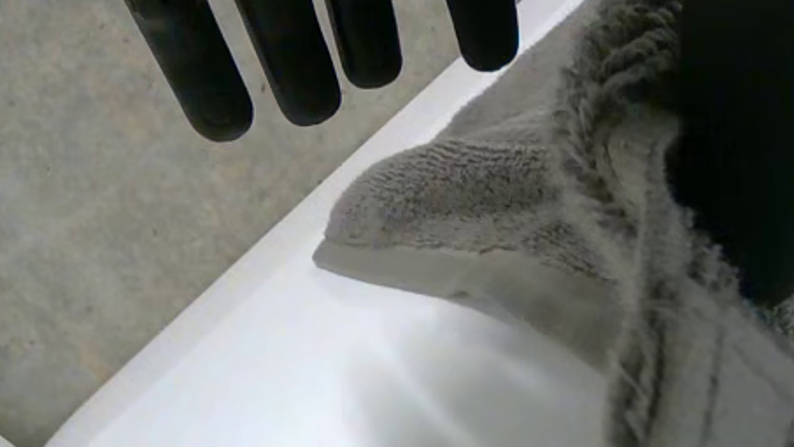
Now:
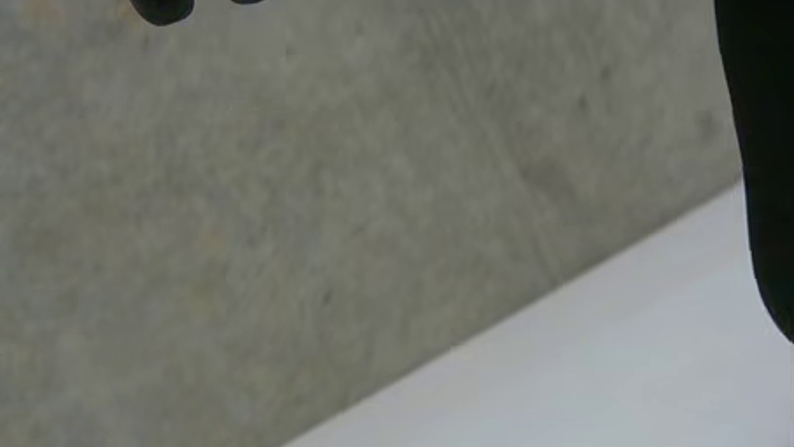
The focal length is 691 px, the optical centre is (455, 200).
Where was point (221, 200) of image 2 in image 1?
[123, 4]
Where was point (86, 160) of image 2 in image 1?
out of view
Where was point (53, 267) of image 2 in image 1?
out of view
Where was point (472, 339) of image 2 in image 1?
[416, 97]
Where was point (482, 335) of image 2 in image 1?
[425, 91]
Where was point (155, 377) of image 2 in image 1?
[108, 202]
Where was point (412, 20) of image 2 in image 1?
out of view
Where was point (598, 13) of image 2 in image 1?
out of view
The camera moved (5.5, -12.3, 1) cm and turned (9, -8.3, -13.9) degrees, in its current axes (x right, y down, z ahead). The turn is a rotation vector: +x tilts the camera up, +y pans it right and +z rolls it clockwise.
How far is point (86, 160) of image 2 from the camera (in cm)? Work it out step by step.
Same point in image 1: out of view, so can't triangulate
Estimated depth ≈ 59.4 cm
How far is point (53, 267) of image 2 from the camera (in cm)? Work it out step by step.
Same point in image 1: out of view, so can't triangulate
Estimated depth ≈ 59.0 cm
